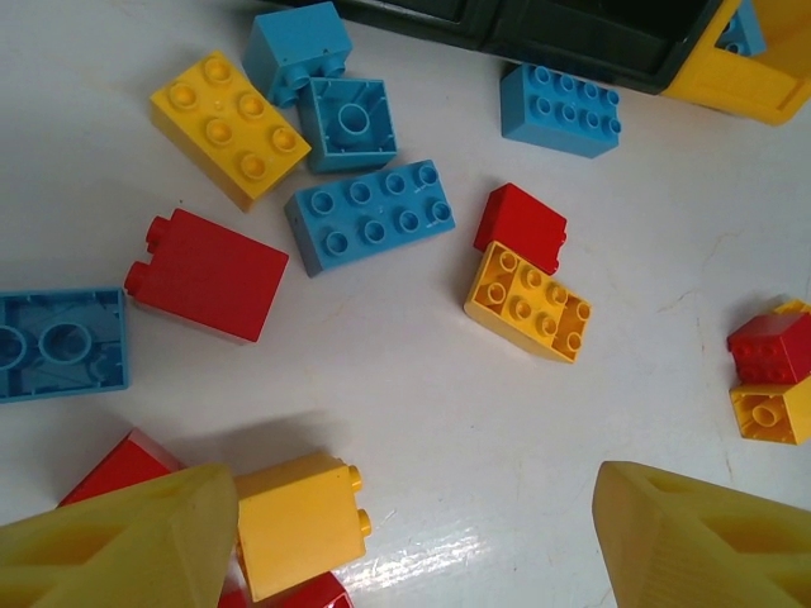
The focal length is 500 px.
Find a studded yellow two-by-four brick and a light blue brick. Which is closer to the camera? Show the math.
Studded yellow two-by-four brick: pixel (209, 110), depth: about 17.4 cm
Light blue brick: pixel (553, 110), depth: about 24.2 cm
Compare the depths: 17.4 < 24.2
Closer to the camera: studded yellow two-by-four brick
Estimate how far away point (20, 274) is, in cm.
16.1
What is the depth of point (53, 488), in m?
0.159
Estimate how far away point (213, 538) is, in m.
0.085
